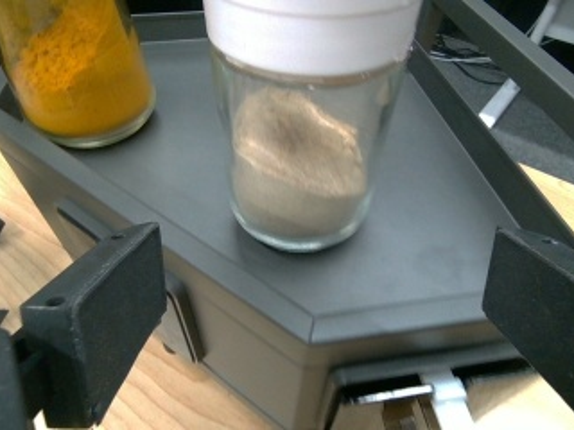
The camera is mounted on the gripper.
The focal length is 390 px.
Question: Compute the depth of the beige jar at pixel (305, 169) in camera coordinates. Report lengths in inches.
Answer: Around 5.5 inches.

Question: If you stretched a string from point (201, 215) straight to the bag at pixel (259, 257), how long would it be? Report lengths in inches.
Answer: The camera can't see the bag from here.

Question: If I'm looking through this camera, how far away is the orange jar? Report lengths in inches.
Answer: Around 7.6 inches.

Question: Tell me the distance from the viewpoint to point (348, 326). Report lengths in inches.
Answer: Around 4.9 inches.

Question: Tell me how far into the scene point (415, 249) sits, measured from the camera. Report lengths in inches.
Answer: Around 7.4 inches.

